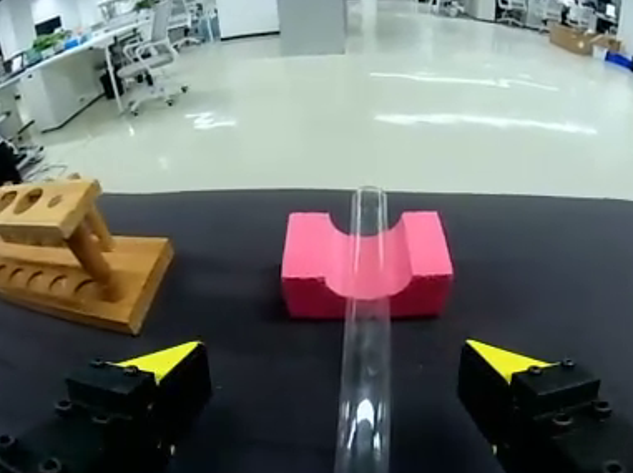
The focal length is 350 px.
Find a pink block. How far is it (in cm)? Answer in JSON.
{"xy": [404, 261], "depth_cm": 16.5}
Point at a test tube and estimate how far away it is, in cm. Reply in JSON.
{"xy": [363, 435], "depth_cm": 12.7}
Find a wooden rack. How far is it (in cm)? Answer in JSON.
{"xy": [50, 256], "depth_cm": 19.2}
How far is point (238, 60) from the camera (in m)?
3.49
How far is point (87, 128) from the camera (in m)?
2.46
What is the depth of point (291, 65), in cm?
320.0
